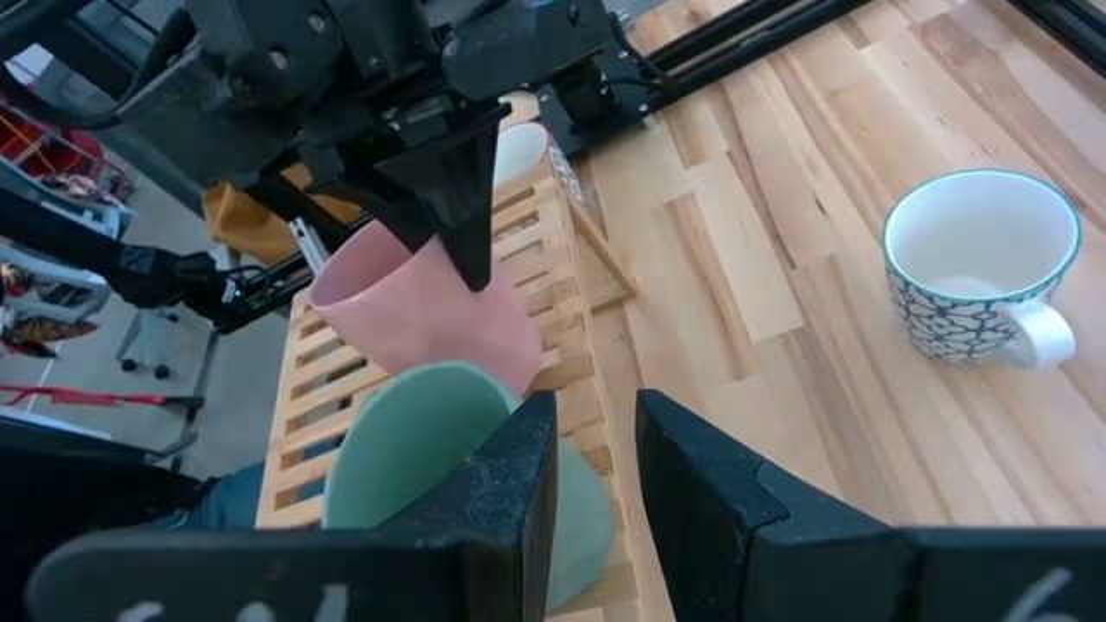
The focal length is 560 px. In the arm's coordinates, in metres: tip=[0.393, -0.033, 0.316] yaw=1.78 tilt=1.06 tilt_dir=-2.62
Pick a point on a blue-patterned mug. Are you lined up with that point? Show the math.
Blue-patterned mug: at (980, 232)
Where the gripper would land if lowered straight down: (818, 612)
Error right in the image ~ 0.147 m
Error up in the image ~ 0.179 m
Image right, in the arm's axes = (cos(yaw), sin(yaw)) = (cos(1.78), sin(1.78)) = (-0.208, 0.978)
Image up, in the arm's axes = (-sin(yaw), cos(yaw)) = (-0.978, -0.208)
Move = error right * image right + error up * image up = 0.147 * (-0.208, 0.978) + 0.179 * (-0.978, -0.208) = (-0.206, 0.107) m
Target = tip + move = (0.393, -0.033) + (-0.206, 0.107) = (0.187, 0.074) m
Distance to move = sqrt((-0.206)**2 + 0.107**2) = 0.232 m
Lined up (within 0.02 m)? 0.232 >= 0.02, so no
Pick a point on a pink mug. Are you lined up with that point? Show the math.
Pink mug: at (393, 299)
Where the gripper would land if lowered straight down: (818, 612)
Error right in the image ~ -0.110 m
Error up in the image ~ 0.093 m
Image right, in the arm's axes = (cos(yaw), sin(yaw)) = (cos(1.78), sin(1.78)) = (-0.208, 0.978)
Image up, in the arm's axes = (-sin(yaw), cos(yaw)) = (-0.978, -0.208)
Move = error right * image right + error up * image up = -0.110 * (-0.208, 0.978) + 0.093 * (-0.978, -0.208) = (-0.068, -0.127) m
Target = tip + move = (0.393, -0.033) + (-0.068, -0.127) = (0.325, -0.160) m
Distance to move = sqrt((-0.068)**2 + (-0.127)**2) = 0.144 m
Lined up (within 0.02 m)? 0.144 >= 0.02, so no
